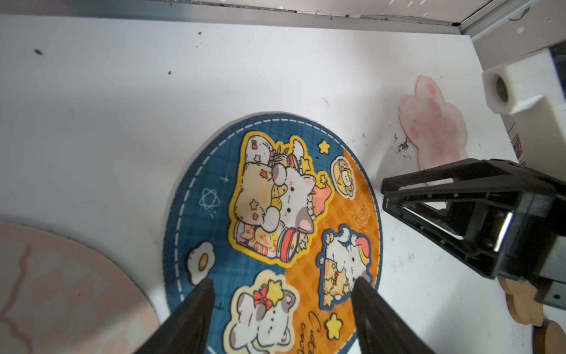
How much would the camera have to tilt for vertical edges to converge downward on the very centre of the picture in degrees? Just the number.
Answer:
28
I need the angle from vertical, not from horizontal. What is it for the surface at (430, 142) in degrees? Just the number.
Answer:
89
